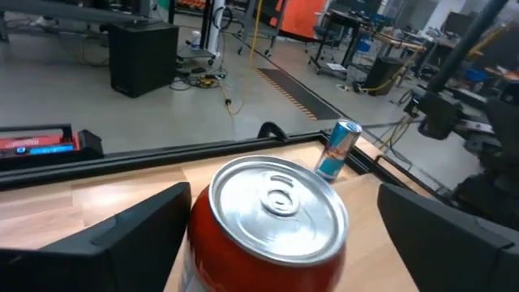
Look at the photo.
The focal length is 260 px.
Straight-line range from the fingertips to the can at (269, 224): 2.3 centimeters.
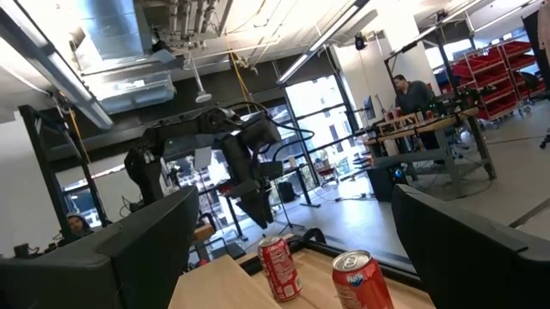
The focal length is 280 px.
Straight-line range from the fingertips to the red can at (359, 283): 30.5 centimeters.
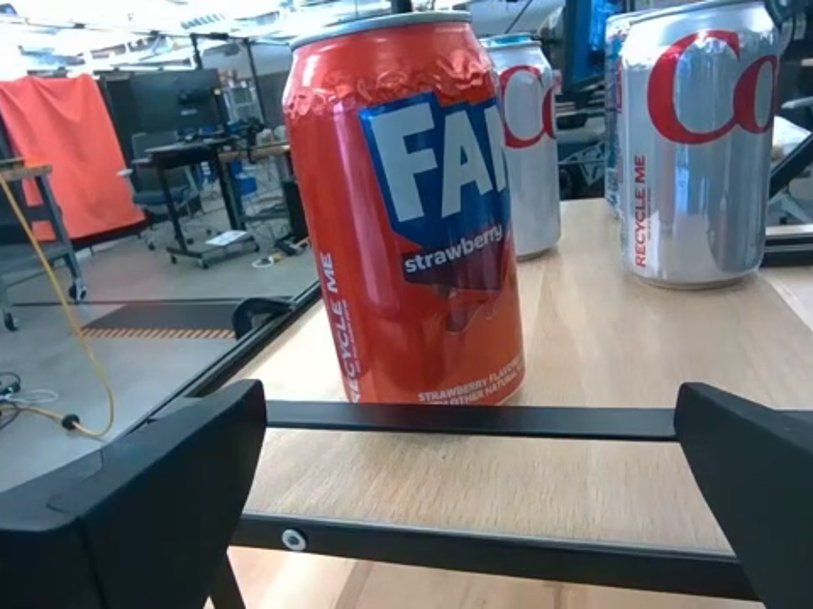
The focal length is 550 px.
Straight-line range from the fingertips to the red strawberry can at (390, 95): 10.3 centimeters.
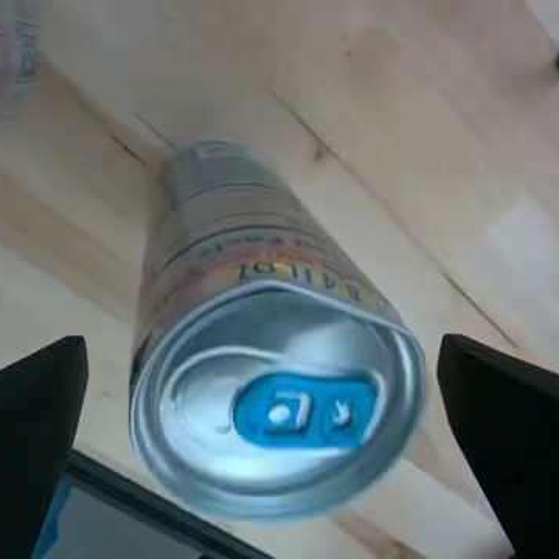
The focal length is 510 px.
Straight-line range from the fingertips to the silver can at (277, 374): 1.0 centimeters.
